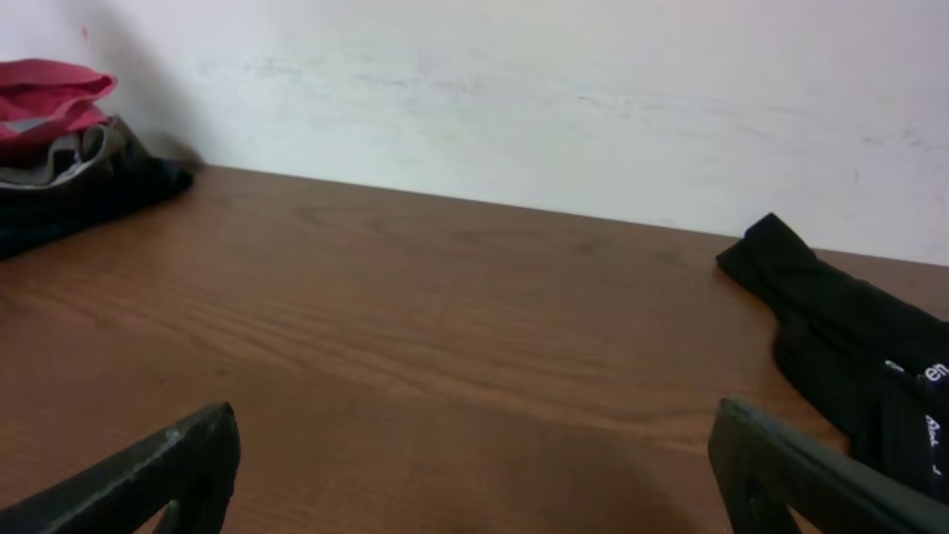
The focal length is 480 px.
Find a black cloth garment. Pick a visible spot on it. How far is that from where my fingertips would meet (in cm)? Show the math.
Where the fingertips would meet: at (469, 441), depth: about 9.5 cm
Black cloth garment: at (97, 178), depth: about 49.7 cm
Forward = object depth - fingertip depth = 49.7 - 9.5 = 40.2 cm
Right of the fingertips: about -38.9 cm
Down from the fingertips: about -12.5 cm
Distance = sqrt(forward^2 + right^2 + down^2) = sqrt(40.2^2 + (-38.9)^2 + (-12.5)^2) = 57.3 cm
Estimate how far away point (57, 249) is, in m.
0.47
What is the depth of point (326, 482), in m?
0.27
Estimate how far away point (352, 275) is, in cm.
46.0
